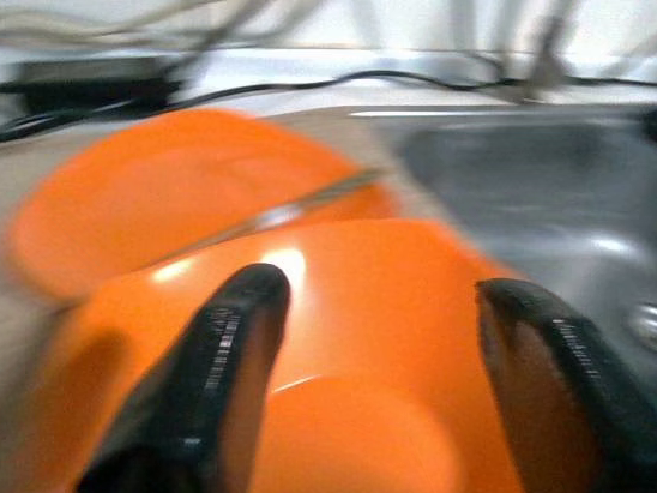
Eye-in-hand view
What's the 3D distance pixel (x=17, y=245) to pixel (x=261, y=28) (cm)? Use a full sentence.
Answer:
The 3D distance between pixel (x=17, y=245) and pixel (x=261, y=28) comes to 32.7 cm.
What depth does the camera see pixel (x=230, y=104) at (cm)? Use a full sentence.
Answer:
The distance from the camera to pixel (x=230, y=104) is 45.3 cm.
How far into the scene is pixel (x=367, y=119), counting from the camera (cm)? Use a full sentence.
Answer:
The picture puts pixel (x=367, y=119) at a depth of 46.8 cm.
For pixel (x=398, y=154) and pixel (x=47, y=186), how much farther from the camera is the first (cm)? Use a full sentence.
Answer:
Subtracting the depth of pixel (x=47, y=186) from that of pixel (x=398, y=154) gives 13.6 cm.
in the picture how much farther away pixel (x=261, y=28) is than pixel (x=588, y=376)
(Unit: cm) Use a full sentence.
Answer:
The front-to-back separation from pixel (x=588, y=376) back to pixel (x=261, y=28) is 41.9 cm.
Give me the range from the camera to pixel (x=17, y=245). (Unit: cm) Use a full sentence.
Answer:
From the lens, pixel (x=17, y=245) is about 26.0 cm away.
